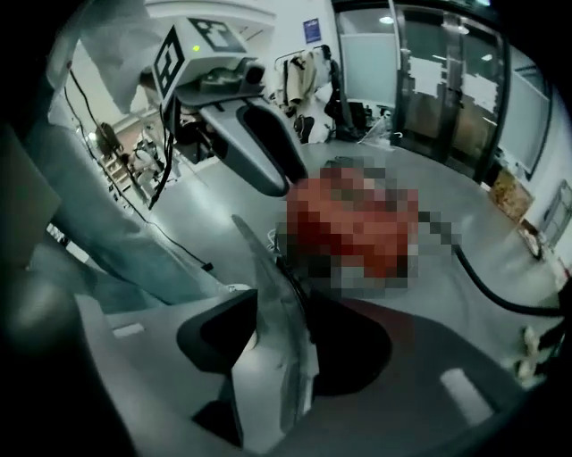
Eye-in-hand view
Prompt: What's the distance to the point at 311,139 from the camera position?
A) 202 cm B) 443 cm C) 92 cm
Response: A)

